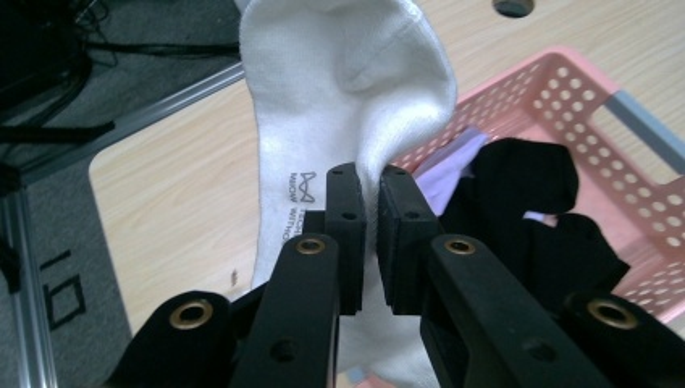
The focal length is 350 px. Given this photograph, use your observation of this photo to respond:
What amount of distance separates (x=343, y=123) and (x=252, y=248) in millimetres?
252

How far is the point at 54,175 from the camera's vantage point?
3.866 ft

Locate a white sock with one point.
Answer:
[340, 89]

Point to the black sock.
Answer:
[525, 186]

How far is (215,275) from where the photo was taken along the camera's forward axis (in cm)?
35.0

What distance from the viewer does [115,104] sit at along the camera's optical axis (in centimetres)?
125.7

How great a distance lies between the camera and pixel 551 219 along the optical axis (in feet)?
1.077

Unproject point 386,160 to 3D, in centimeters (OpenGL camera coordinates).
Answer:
(1.4, 1.1, -11.3)

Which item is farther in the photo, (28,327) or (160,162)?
(28,327)

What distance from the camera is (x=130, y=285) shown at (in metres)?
0.356

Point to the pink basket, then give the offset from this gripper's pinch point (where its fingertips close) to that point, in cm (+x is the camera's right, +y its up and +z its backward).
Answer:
[558, 89], offset (19.0, 9.9, -21.2)

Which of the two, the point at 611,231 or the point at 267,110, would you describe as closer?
the point at 267,110

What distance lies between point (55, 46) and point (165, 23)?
1.240 feet

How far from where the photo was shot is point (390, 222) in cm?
8.8

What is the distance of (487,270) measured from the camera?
0.223ft

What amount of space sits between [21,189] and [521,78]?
1.505 metres

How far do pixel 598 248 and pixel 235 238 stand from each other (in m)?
0.337

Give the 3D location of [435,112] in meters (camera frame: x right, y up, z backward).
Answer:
(0.029, 0.026, -0.110)

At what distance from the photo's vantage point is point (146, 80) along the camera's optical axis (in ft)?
4.208

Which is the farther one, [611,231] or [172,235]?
[172,235]
